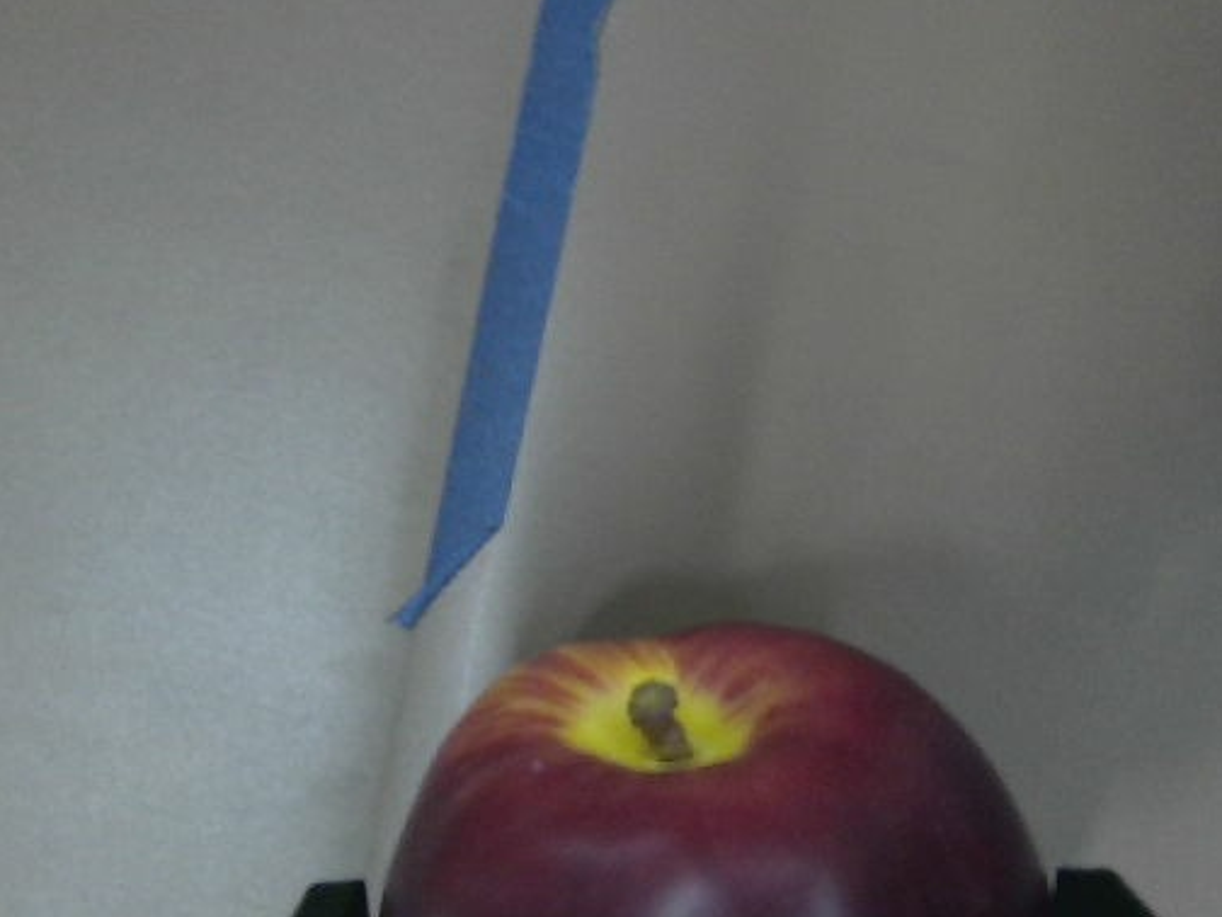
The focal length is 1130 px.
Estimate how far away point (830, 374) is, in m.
0.16
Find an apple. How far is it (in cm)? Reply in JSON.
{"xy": [716, 847], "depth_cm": 11.7}
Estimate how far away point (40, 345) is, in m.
0.17
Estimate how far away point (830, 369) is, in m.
0.16
